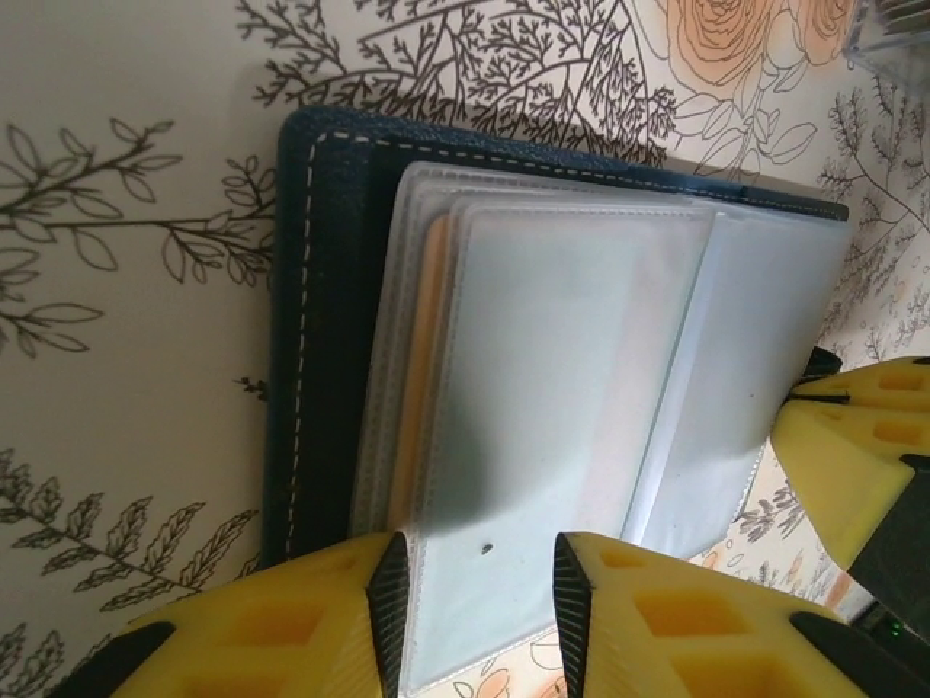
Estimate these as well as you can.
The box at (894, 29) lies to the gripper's right.
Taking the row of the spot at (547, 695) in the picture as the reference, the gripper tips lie above it.
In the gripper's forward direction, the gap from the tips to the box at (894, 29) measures 9.7 centimeters.
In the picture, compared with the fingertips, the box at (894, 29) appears higher.
